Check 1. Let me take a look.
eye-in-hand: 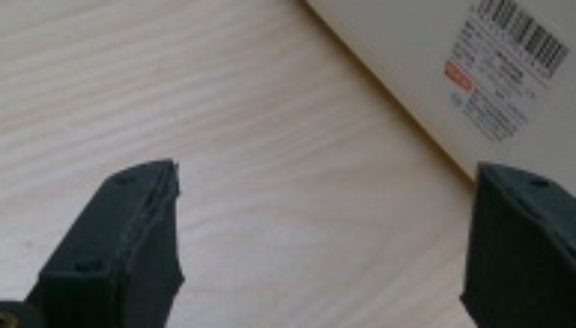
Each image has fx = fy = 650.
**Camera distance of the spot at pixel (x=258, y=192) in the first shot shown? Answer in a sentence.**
From the lens, the spot at pixel (x=258, y=192) in the first shot shown is about 184 millimetres away.

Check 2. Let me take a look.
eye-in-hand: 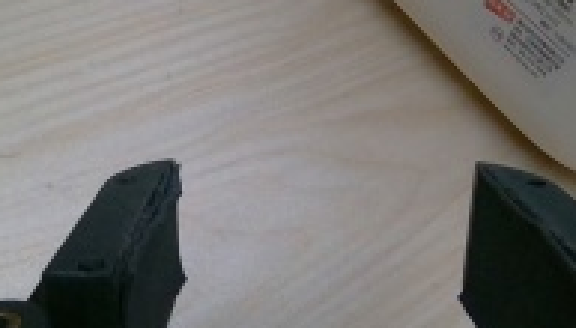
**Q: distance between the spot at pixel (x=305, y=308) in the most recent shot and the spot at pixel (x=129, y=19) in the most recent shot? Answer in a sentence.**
The 3D distance between the spot at pixel (x=305, y=308) in the most recent shot and the spot at pixel (x=129, y=19) in the most recent shot comes to 103 millimetres.

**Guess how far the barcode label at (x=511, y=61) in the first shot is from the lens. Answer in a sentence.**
The barcode label at (x=511, y=61) in the first shot lies at roughly 153 millimetres from the camera.

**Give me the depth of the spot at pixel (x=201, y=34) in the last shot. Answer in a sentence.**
The spot at pixel (x=201, y=34) in the last shot lies at roughly 195 millimetres from the camera.

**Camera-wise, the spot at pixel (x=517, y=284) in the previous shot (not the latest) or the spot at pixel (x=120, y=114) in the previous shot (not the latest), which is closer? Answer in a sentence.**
Between the spot at pixel (x=517, y=284) in the previous shot (not the latest) and the spot at pixel (x=120, y=114) in the previous shot (not the latest), the one that comes first in depth is the spot at pixel (x=517, y=284) in the previous shot (not the latest).

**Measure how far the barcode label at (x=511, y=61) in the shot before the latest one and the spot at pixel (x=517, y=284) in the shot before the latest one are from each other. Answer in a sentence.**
The segment joining the barcode label at (x=511, y=61) in the shot before the latest one and the spot at pixel (x=517, y=284) in the shot before the latest one has a length of 79 millimetres.

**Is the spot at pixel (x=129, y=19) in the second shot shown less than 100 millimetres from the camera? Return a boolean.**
False

